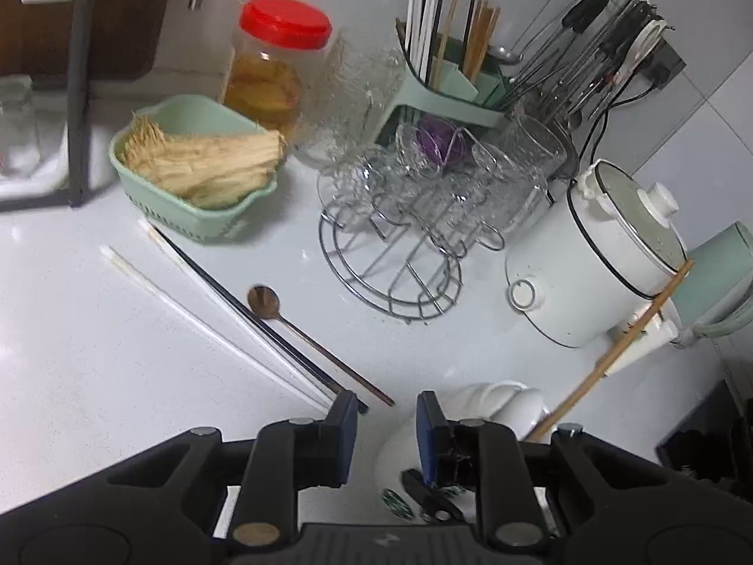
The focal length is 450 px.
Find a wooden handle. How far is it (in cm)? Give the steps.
Position in the image: (299, 331)
Endpoints: (278, 316), (393, 404)
Size in pixels = sqrt((393 - 278)^2 + (404 - 316)^2) = 145 px
Real size ≈ 12.2 cm
Distance from the camera = focal length * real size / size in pixels = 450 * 12.2 / 145 = 37.9 cm
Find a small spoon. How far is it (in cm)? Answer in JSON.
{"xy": [263, 298], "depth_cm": 35.9}
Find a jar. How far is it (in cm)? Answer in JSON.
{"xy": [282, 35], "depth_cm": 34.3}
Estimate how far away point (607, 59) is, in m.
0.48
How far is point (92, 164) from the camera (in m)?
0.35
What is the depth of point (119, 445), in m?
0.25
